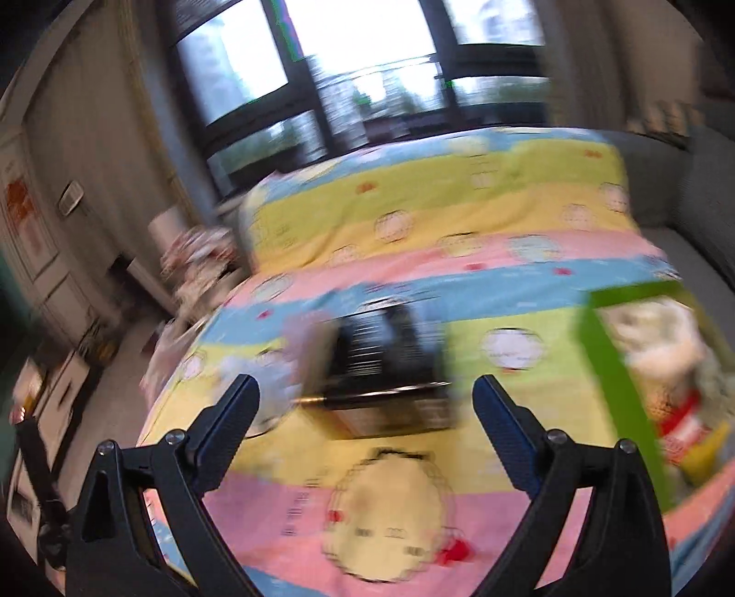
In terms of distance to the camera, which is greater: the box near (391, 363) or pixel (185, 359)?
pixel (185, 359)
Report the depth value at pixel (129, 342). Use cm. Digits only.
159.6
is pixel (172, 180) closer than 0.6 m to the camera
No.
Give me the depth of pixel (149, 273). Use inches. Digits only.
42.7
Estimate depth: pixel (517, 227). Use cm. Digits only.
52.7
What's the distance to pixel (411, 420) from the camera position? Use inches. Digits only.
10.0
